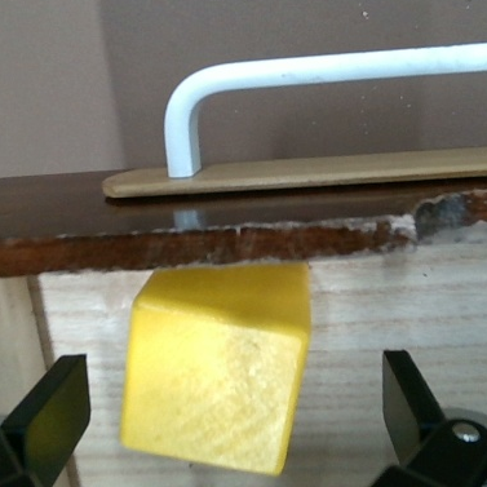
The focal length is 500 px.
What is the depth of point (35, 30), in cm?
26.9
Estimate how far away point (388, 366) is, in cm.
14.0
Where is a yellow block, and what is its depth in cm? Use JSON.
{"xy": [220, 367], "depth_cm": 13.4}
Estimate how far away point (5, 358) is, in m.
0.172
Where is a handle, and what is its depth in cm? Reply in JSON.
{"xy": [370, 67], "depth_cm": 13.3}
